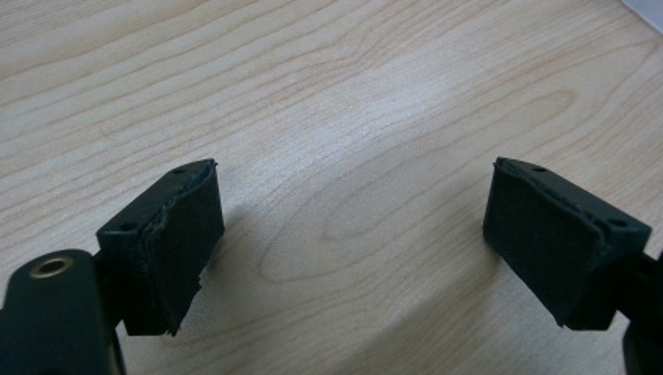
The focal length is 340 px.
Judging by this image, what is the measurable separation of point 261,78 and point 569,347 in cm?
12.5

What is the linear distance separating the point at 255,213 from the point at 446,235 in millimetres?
57

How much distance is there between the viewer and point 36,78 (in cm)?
12.3

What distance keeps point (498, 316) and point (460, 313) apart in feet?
0.03

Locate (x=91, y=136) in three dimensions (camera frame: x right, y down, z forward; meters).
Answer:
(-0.081, -0.017, 0.113)

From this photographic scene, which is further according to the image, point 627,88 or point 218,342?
point 627,88

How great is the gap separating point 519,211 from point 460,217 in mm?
26

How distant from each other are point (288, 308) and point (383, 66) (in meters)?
0.09

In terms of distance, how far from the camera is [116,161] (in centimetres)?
10.9

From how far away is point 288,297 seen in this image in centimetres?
9.3

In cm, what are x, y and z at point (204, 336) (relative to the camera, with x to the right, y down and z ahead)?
(-3.3, 3.9, 8.8)

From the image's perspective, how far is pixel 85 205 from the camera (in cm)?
10.3

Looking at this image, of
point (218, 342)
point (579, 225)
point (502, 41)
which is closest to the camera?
point (579, 225)

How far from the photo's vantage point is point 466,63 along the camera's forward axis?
0.13 m

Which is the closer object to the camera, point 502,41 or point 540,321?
point 540,321

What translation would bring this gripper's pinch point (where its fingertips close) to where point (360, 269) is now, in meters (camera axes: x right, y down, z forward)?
(-0.002, 0.021, -0.016)

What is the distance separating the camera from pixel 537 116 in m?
0.12

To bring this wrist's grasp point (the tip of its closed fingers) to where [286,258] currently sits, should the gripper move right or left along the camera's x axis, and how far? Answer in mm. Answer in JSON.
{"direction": "left", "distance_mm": 23}

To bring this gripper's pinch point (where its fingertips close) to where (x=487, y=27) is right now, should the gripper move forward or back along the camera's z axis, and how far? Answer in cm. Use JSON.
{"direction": "forward", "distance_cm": 2.5}

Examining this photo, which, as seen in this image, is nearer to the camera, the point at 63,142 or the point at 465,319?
the point at 465,319

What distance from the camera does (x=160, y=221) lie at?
63 mm

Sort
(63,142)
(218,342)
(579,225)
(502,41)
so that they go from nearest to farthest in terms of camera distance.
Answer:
(579,225) < (218,342) < (63,142) < (502,41)

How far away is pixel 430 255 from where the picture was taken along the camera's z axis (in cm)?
9.8

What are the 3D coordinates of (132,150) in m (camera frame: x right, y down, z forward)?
(-0.066, -0.012, 0.111)

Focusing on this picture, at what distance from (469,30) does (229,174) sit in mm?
110

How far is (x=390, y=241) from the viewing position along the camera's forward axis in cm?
9.9

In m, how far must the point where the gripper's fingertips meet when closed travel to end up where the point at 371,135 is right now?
0.02
